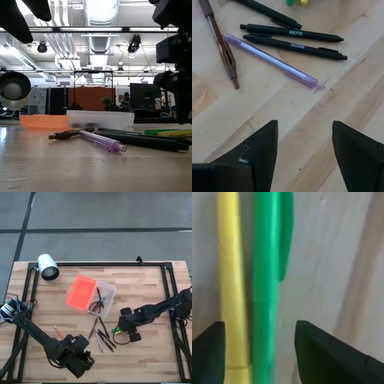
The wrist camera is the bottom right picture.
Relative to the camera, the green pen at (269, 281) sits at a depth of 12 cm.
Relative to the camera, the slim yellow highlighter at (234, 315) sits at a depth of 12 cm.
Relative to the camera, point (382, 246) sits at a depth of 14 cm.
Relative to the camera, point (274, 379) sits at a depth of 13 cm.
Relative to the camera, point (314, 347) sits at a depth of 9 cm.
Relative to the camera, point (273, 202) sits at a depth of 12 cm.
